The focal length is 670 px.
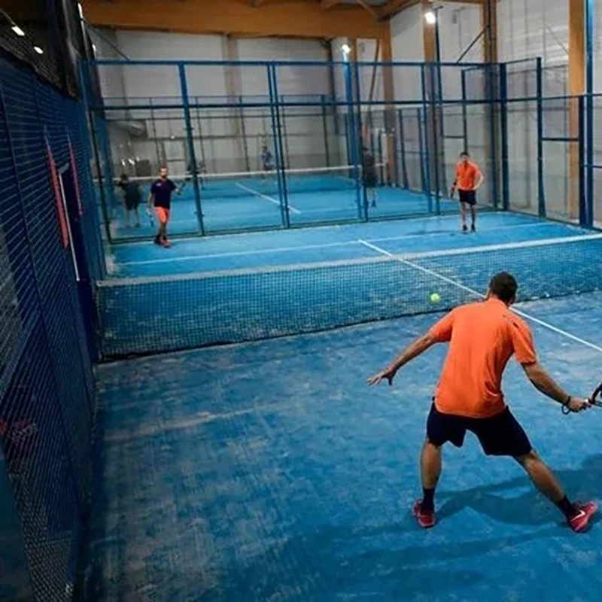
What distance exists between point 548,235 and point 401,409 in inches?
389

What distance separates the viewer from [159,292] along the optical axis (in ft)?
36.4

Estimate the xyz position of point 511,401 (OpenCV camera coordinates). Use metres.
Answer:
(1.97, 0.94, 6.30)

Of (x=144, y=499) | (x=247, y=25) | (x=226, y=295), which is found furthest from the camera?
(x=247, y=25)

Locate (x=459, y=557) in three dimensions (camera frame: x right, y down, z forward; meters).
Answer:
(0.96, 1.56, 4.09)

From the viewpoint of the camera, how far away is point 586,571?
153 inches

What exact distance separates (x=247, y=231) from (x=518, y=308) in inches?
376

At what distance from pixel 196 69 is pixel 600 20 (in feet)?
67.1

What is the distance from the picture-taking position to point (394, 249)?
46.3 ft

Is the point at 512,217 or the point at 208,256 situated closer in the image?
the point at 208,256

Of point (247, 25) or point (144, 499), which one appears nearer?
point (144, 499)

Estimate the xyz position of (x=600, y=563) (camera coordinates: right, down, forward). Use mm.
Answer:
(1755, 1543, 3949)

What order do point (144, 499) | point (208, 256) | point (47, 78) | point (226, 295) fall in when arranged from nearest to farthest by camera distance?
point (144, 499)
point (47, 78)
point (226, 295)
point (208, 256)

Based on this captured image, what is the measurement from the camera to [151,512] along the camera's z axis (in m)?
4.86

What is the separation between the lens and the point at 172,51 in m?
30.6

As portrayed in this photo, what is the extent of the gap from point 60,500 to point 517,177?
686 inches

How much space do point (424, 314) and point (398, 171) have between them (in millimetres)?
18037

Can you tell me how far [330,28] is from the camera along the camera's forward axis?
79.6 feet

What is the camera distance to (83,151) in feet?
41.1

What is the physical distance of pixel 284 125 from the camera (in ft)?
103

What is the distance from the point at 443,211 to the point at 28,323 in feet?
55.0

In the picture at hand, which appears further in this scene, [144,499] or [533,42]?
[533,42]

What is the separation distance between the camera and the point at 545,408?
6.11m
